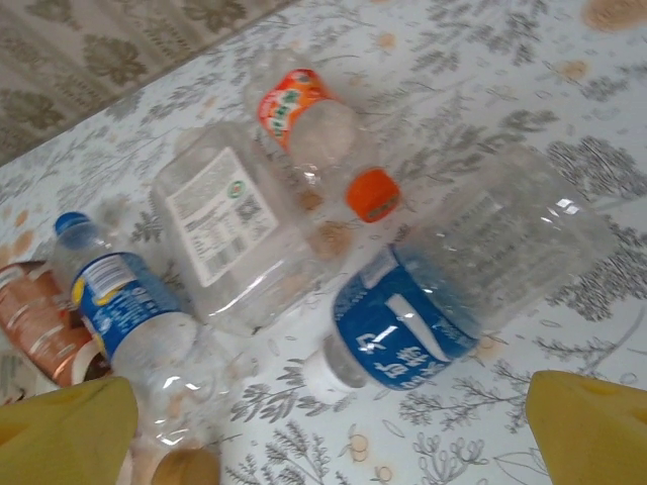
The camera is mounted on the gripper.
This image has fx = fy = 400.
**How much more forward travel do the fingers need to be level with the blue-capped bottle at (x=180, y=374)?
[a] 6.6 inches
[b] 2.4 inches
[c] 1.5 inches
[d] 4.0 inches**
d

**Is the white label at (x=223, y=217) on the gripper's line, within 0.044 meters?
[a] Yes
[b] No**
b

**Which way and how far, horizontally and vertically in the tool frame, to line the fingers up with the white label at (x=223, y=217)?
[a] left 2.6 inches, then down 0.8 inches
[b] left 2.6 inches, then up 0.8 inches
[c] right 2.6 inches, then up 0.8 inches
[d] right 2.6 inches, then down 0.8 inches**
a

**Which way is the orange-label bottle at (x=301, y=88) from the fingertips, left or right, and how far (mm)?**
Left 16 millimeters.

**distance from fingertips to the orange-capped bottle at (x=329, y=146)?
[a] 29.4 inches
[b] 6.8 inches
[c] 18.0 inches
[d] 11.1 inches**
b

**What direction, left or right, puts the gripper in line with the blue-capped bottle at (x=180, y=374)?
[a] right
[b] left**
b

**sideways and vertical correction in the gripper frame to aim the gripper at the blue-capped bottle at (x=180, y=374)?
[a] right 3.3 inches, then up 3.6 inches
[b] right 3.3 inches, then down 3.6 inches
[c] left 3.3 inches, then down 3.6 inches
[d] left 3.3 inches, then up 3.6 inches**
c

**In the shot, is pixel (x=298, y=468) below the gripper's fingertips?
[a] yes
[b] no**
a

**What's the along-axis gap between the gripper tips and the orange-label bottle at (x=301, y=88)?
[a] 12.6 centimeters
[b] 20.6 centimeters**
b

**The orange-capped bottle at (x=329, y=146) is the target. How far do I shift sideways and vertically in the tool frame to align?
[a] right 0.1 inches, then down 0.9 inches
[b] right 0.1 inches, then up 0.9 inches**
b

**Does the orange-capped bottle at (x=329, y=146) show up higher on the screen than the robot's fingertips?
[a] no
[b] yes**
b

